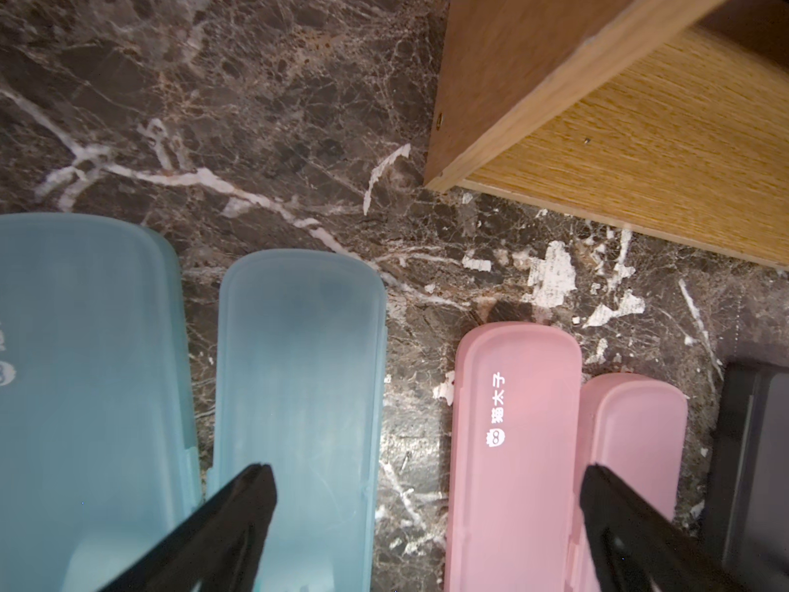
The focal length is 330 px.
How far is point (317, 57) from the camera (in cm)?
16.3
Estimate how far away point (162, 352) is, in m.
0.144
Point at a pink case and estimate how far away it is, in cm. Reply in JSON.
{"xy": [517, 435], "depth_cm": 18.6}
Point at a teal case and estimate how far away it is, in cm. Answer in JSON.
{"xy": [302, 368], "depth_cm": 15.7}
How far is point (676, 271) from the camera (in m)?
0.231
